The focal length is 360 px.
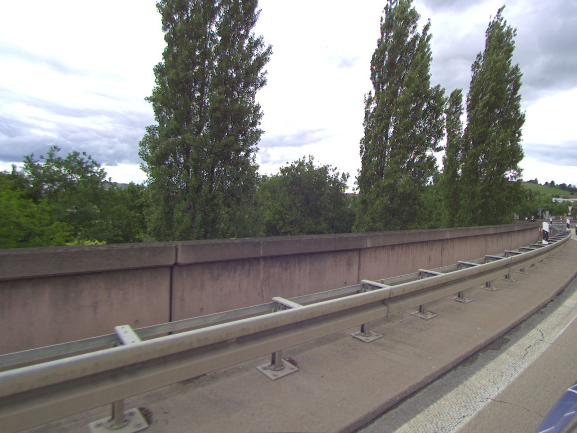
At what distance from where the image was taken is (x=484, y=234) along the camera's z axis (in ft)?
31.5

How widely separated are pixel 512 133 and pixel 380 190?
1344 centimetres

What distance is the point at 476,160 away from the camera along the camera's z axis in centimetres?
2588

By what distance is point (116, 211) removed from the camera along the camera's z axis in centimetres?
2274

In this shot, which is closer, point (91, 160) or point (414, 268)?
point (414, 268)

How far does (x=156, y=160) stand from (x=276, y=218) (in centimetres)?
1991

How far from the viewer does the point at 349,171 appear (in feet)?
111

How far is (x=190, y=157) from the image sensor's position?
484 inches

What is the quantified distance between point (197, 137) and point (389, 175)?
11113 mm

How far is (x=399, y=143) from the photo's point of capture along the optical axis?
19161 millimetres

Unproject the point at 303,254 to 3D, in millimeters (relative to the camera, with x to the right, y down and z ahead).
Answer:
(204, 484, 4750)

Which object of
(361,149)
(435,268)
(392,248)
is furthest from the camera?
(361,149)

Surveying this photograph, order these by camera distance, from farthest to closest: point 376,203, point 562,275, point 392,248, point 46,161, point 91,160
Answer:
point 91,160, point 46,161, point 376,203, point 562,275, point 392,248

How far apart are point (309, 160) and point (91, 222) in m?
21.9

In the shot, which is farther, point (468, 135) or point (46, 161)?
point (468, 135)

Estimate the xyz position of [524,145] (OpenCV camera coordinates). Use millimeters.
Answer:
(16726, -4829, 25131)

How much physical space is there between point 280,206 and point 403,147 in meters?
16.9

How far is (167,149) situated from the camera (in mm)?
13473

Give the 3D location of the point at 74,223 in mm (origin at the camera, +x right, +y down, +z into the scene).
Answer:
(-12652, 373, 21257)

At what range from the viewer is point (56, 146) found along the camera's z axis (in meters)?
24.0

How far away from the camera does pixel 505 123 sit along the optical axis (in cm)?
2621

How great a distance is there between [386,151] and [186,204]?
13097 millimetres

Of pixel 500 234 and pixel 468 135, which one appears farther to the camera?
pixel 468 135
